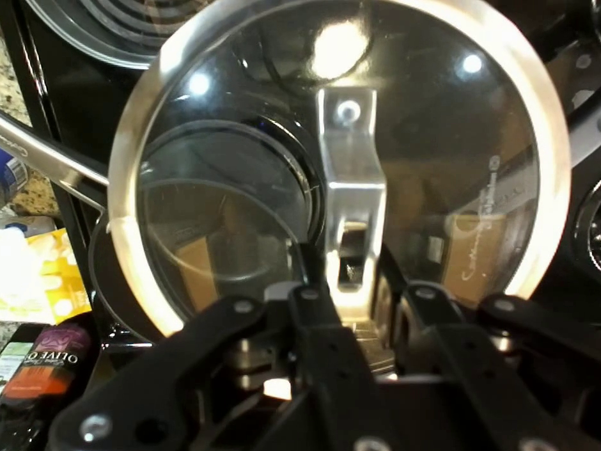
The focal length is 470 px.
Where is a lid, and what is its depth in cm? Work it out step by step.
Location: (343, 125)
Opposite edges: (109, 173), (567, 141)
Size in the image = √((567 - 109)² + (173 - 141)²) = 459 px
Physical size ≈ 17.7 cm
Distance = focal length × physical size / size in the image = 470 × 17.7 / 459 = 18.1 cm
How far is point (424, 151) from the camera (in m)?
0.193
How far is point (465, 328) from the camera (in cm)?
10.3
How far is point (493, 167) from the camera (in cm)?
19.0
